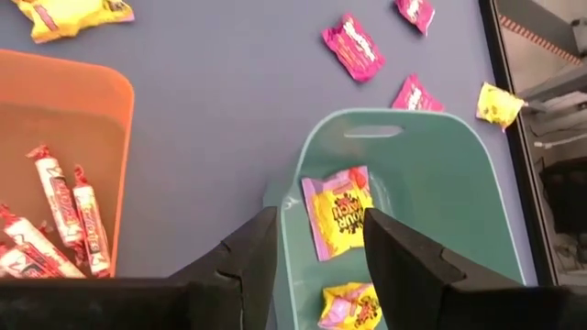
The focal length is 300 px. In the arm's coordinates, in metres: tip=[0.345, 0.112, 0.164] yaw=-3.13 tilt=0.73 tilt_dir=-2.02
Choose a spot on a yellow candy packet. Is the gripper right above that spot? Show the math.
Yellow candy packet: at (60, 17)
Where the gripper would land: (235, 236)
Offset right in the picture ≈ -0.152 m
Offset up in the picture ≈ 0.161 m
Picture right, in the arm's axes = (cos(yaw), sin(yaw)) = (cos(-3.13), sin(-3.13)) = (-1.000, -0.012)
Picture up, in the arm's axes = (-sin(yaw), cos(yaw)) = (0.012, -1.000)
Move = offset right * picture right + offset up * picture up = -0.152 * (-1.000, -0.012) + 0.161 * (0.012, -1.000) = (0.154, -0.159) m
Target = tip + move = (0.345, 0.112) + (0.154, -0.159) = (0.499, -0.047) m
Distance to move = sqrt(0.154^2 + (-0.159)^2) = 0.221 m
Lined up (within 0.02 m)? 0.221 >= 0.02, so no
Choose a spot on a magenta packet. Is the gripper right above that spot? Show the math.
Magenta packet: at (347, 40)
Where the gripper would land: (235, 236)
Offset right in the picture ≈ 0.124 m
Offset up in the picture ≈ 0.240 m
Picture right, in the arm's axes = (cos(yaw), sin(yaw)) = (cos(-3.13), sin(-3.13)) = (-1.000, -0.012)
Picture up, in the arm's axes = (-sin(yaw), cos(yaw)) = (0.012, -1.000)
Move = offset right * picture right + offset up * picture up = 0.124 * (-1.000, -0.012) + 0.240 * (0.012, -1.000) = (-0.121, -0.241) m
Target = tip + move = (0.345, 0.112) + (-0.121, -0.241) = (0.224, -0.129) m
Distance to move = sqrt((-0.121)^2 + (-0.241)^2) = 0.270 m
Lined up (within 0.02 m)? 0.270 >= 0.02, so no
